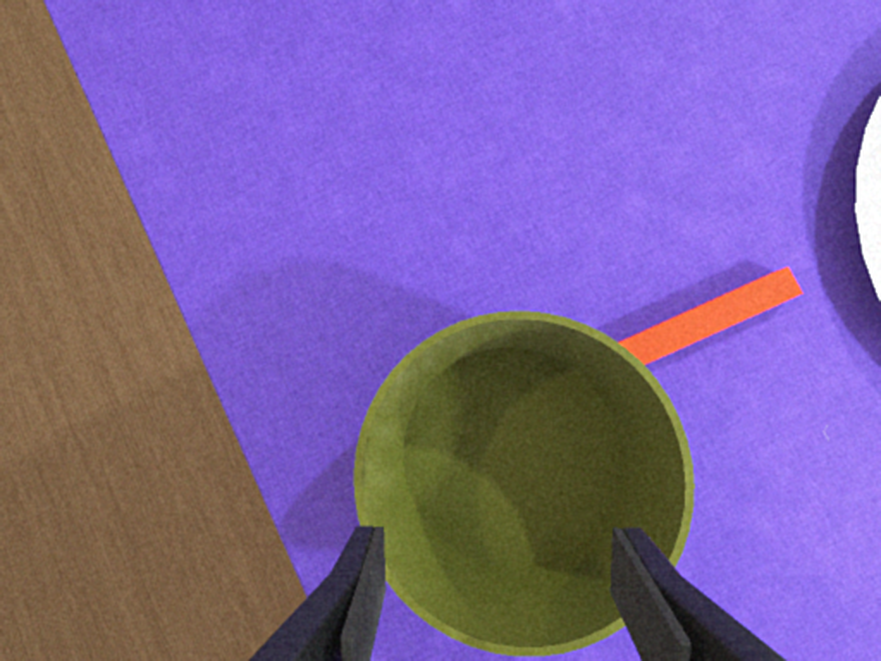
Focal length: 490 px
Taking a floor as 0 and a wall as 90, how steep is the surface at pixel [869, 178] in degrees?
7 deg

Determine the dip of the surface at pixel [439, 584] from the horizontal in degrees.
83 deg

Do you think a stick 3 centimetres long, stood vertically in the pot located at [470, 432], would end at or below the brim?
yep

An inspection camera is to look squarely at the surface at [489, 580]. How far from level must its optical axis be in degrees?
9 deg

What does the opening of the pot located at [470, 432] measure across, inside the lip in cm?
12 centimetres

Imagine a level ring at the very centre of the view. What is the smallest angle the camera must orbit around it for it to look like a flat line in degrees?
83 deg

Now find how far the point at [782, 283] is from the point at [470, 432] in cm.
17 centimetres

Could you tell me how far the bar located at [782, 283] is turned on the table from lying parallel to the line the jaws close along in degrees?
24 deg

